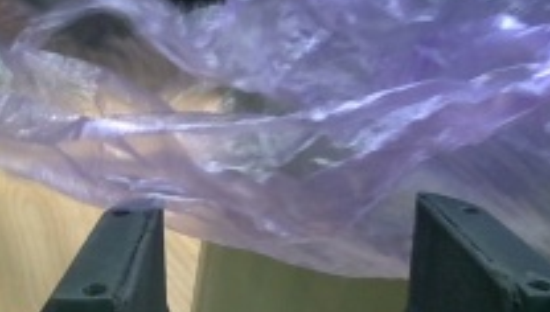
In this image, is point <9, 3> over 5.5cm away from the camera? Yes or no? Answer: Yes
